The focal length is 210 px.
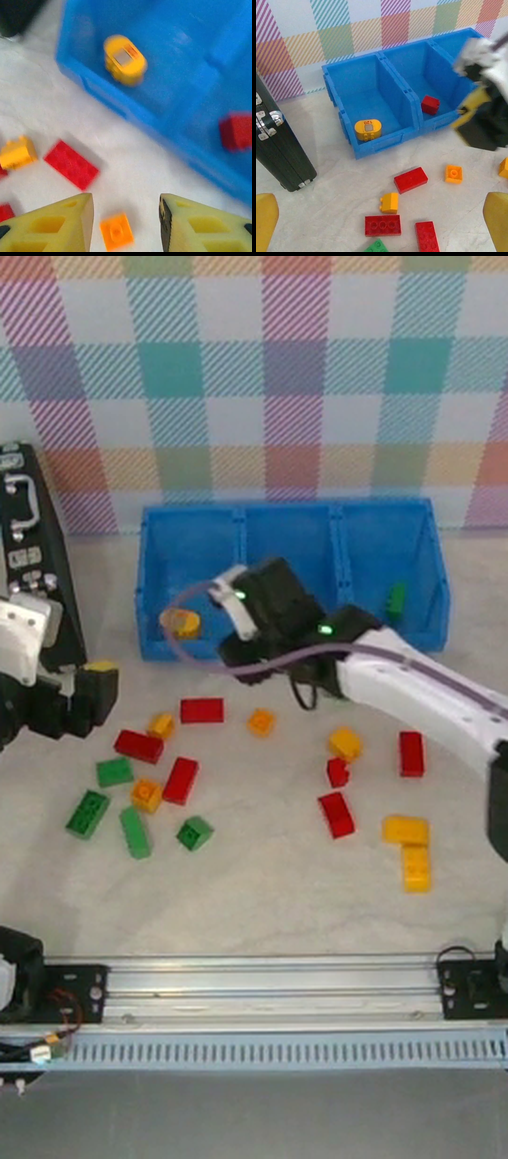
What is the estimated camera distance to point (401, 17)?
0.583m

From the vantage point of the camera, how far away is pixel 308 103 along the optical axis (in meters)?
0.590

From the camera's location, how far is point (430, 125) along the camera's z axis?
1.539 ft

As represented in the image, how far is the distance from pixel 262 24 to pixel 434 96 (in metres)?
0.465

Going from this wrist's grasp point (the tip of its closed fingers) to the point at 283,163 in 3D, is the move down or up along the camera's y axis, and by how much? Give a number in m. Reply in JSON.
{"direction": "down", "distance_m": 0.027}

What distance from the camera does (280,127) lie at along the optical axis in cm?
28.7

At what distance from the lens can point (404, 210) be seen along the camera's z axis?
1.320 feet

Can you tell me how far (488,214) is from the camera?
9.1cm

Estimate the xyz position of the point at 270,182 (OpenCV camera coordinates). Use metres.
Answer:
(-0.242, 0.123, 0.440)

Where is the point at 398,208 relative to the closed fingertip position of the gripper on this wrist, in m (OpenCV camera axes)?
(0.034, 0.127, 0.311)

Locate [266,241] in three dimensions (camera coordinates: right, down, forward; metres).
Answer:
(-0.048, 0.048, 0.084)

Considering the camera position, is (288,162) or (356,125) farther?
(356,125)

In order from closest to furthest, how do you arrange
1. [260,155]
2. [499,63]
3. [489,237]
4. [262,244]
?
[262,244] → [499,63] → [260,155] → [489,237]

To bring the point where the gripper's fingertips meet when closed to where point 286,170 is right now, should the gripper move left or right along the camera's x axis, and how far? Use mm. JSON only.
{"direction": "left", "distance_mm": 165}

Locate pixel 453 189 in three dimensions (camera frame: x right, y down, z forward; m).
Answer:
(0.147, 0.131, 0.427)

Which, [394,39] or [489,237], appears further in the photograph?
[394,39]

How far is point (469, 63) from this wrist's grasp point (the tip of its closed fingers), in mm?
189

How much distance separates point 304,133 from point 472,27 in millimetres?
648

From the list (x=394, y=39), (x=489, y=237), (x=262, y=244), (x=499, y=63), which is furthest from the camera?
(x=394, y=39)

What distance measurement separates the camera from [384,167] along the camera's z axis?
0.460m

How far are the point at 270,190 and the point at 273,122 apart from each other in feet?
0.744

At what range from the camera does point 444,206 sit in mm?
404

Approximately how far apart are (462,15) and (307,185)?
67.4 centimetres

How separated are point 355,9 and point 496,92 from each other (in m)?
0.430

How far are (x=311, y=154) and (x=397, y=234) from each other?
261mm

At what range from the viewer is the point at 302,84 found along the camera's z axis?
61.0 centimetres

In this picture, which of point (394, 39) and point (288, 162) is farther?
point (394, 39)
